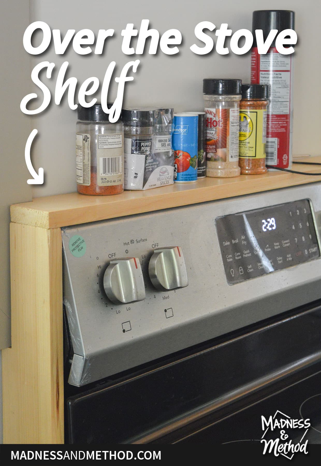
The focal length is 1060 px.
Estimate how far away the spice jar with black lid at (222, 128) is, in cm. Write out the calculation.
Opposite edges: (222, 79), (222, 177)
True size ≈ 14.2 cm
Apparent size = 177 − 79 = 98 px
Distance from the camera = focal length × true size ÷ apparent size = 1060 × 14.2 ÷ 98 = 153.6 cm
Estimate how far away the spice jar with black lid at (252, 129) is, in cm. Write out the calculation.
Opposite edges: (254, 84), (251, 175)
True size ≈ 13.3 cm
Apparent size = √((254 − 251)² + (175 − 84)²) = 91 px
Distance from the camera = focal length × true size ÷ apparent size = 1060 × 13.3 ÷ 91 = 154.9 cm
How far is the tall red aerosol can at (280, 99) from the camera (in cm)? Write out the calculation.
Opposite edges: (272, 9), (269, 165)
True size ≈ 23.4 cm
Apparent size = √((272 − 269)² + (165 − 9)²) = 156 px
Distance from the camera = focal length × true size ÷ apparent size = 1060 × 23.4 ÷ 156 = 159.0 cm
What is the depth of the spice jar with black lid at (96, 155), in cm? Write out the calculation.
Opposite edges: (99, 104), (99, 195)
True size ≈ 11.8 cm
Apparent size = 195 − 104 = 91 px
Distance from the camera = focal length × true size ÷ apparent size = 1060 × 11.8 ÷ 91 = 137.5 cm
